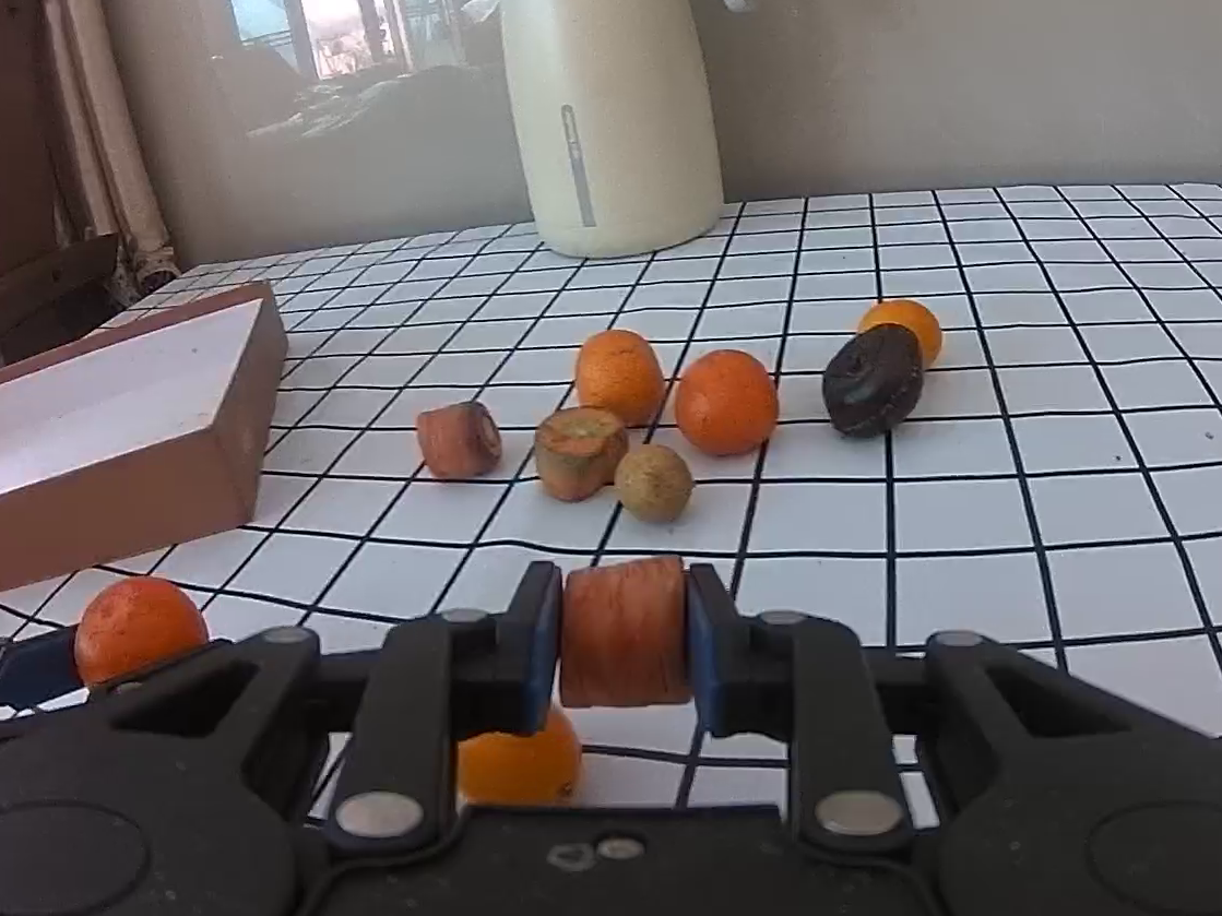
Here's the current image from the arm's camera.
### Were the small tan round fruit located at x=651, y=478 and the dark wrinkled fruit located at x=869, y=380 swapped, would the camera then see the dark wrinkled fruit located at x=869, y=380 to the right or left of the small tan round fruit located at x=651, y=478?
left

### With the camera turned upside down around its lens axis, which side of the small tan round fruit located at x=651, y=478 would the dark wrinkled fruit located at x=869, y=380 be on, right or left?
left

